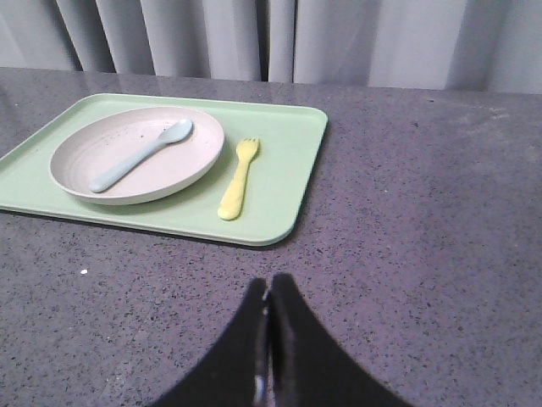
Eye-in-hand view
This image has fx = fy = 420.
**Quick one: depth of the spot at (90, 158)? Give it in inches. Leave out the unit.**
20.2

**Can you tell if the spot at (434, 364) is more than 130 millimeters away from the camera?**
yes

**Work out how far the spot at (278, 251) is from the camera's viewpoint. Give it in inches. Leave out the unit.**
15.0

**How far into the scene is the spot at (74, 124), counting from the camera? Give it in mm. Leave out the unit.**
600

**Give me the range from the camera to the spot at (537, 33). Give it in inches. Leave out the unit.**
22.1

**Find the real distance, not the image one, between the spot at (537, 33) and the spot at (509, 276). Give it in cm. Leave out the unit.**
39.3

